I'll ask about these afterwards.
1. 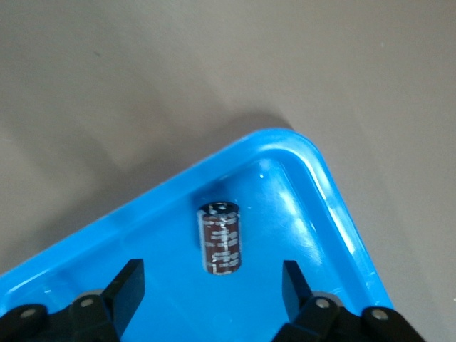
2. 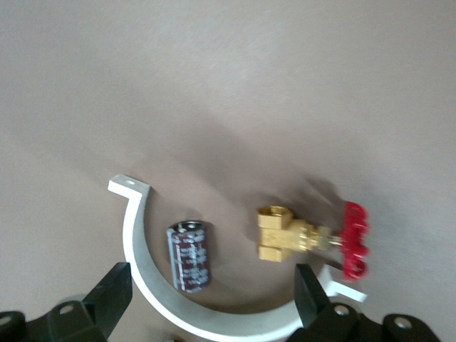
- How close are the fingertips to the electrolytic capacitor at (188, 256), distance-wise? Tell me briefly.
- Right now, the electrolytic capacitor at (188, 256) is 4.1 centimetres from the gripper tips.
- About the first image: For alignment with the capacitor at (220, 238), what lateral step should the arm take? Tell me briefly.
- The left/right gap between the gripper fingers and the capacitor at (220, 238) measures 0.4 centimetres right.
